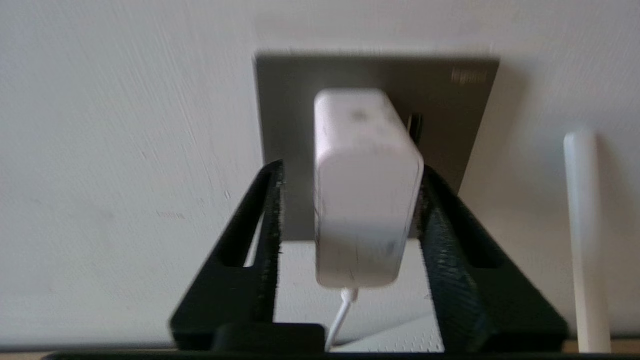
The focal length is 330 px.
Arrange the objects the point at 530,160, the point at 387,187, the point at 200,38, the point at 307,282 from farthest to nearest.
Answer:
1. the point at 307,282
2. the point at 530,160
3. the point at 200,38
4. the point at 387,187

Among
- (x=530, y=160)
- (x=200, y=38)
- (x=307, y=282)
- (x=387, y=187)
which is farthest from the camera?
(x=307, y=282)

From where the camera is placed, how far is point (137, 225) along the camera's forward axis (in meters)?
0.168

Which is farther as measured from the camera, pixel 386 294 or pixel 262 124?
pixel 386 294

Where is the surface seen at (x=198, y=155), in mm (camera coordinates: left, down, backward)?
(53, -13, -144)

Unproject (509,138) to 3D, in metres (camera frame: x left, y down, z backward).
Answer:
(-0.081, -0.019, -0.137)

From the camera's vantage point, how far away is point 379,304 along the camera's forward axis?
0.657ft

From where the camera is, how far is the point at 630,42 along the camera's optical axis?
11.5 cm

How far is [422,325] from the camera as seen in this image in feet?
0.623

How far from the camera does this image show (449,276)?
0.086 meters

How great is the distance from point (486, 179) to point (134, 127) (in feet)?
0.515

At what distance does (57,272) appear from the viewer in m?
0.191

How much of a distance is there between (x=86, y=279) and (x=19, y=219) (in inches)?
1.97

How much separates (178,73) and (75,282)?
157 millimetres

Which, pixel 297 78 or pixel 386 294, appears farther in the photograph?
pixel 386 294

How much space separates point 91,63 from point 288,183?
0.088 m

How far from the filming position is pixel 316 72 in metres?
0.116

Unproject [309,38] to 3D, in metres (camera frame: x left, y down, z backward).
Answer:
(0.003, -0.052, -0.115)

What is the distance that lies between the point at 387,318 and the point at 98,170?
181mm

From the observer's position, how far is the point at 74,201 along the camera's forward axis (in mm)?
160

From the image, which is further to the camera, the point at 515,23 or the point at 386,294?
the point at 386,294

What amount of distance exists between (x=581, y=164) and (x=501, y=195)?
3.3 centimetres

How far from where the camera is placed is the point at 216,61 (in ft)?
0.393
